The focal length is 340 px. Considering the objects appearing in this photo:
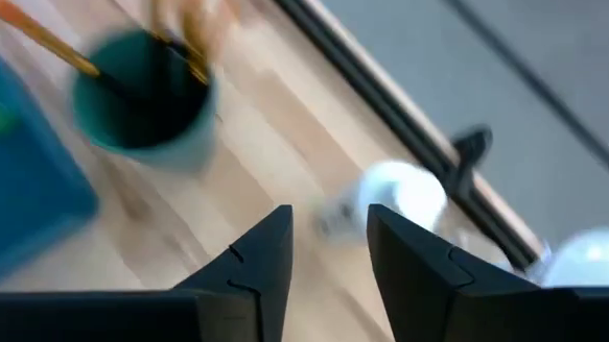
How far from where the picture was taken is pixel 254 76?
34.5 centimetres

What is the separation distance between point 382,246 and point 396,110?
0.28 m

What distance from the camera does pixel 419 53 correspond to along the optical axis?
138.1 cm

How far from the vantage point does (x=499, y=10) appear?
1492mm

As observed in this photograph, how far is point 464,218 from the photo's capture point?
343mm

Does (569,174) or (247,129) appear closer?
(247,129)

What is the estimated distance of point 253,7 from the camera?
36.2cm

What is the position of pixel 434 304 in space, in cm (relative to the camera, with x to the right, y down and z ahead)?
(2.5, 2.6, 6.5)

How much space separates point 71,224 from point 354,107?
0.898 ft

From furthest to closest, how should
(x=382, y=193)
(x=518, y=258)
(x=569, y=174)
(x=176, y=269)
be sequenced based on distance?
(x=569, y=174) → (x=518, y=258) → (x=176, y=269) → (x=382, y=193)

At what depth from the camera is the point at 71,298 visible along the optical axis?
3.5cm

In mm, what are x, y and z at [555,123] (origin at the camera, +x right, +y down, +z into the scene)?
(1045, -199, 1397)

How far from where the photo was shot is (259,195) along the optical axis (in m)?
0.32

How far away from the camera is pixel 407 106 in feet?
1.15

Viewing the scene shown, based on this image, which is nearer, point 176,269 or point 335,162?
point 176,269

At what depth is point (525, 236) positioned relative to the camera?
33.9 cm

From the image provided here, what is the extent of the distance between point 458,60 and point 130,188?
4.710 feet

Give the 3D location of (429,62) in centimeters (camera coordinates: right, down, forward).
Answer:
(51.4, -44.8, 137.9)

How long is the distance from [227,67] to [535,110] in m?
1.49

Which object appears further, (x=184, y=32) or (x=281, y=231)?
(x=184, y=32)

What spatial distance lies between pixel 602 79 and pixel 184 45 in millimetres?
1920

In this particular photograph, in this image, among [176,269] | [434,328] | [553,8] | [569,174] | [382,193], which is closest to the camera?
[434,328]

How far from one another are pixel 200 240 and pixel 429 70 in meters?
1.31
